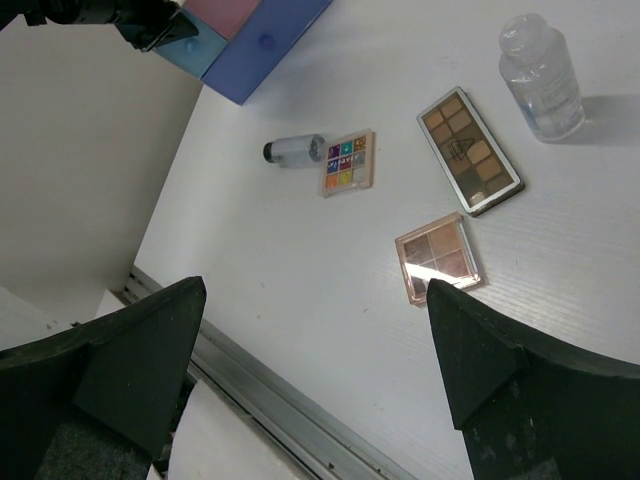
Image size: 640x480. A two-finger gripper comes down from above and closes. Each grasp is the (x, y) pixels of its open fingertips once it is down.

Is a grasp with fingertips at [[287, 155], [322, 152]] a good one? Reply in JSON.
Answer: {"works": false, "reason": "finger_hits_object"}

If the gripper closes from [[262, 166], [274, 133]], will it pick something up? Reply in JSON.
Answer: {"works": false, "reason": "misses"}

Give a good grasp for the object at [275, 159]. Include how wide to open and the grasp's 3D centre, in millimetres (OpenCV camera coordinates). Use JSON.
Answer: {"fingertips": [[296, 178], [311, 130]], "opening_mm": 67, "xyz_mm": [-32, -108, 512]}

